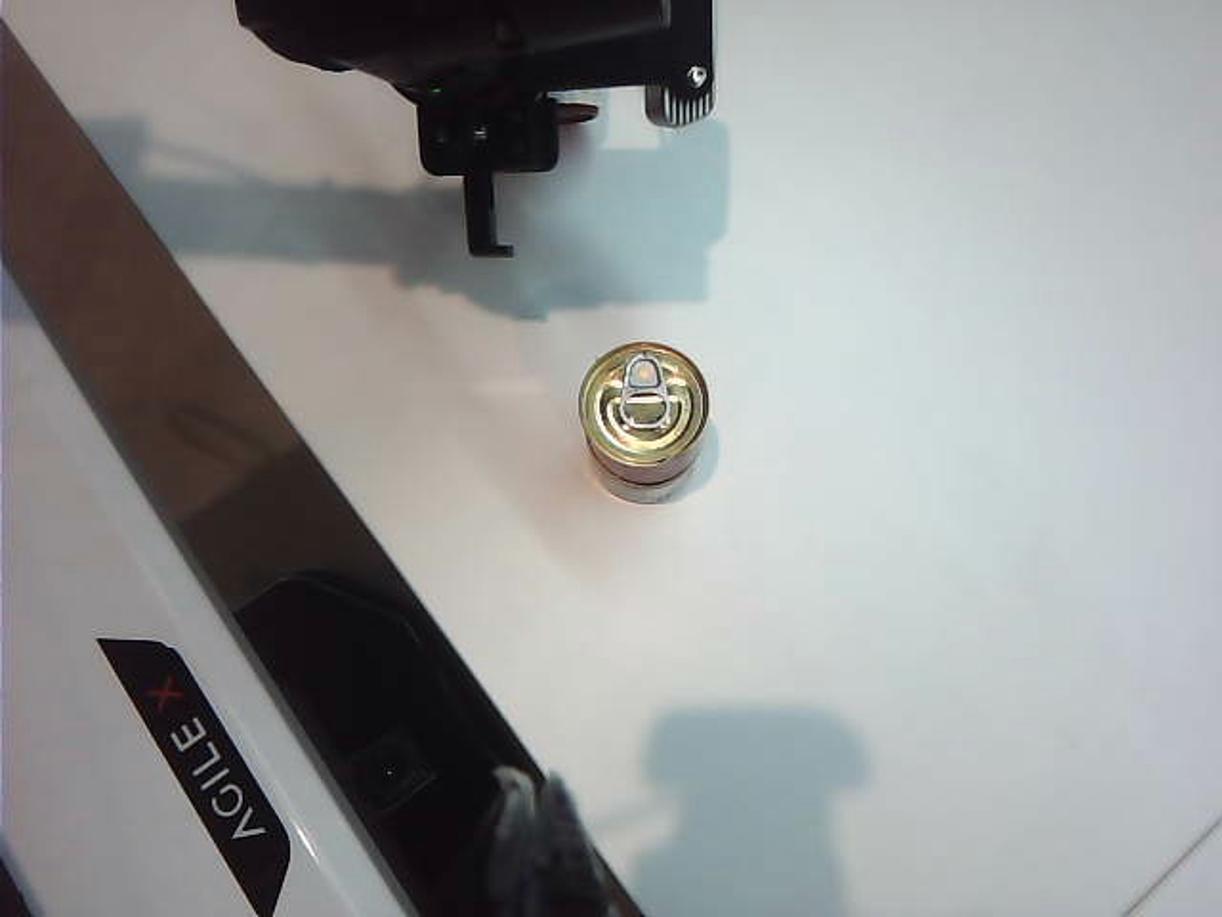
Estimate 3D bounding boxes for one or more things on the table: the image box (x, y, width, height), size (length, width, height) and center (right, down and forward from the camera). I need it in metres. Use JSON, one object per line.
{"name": "gold tin can", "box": [579, 342, 129, 160], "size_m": [0.055, 0.051, 0.072], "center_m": [0.013, -0.011, 0.391]}

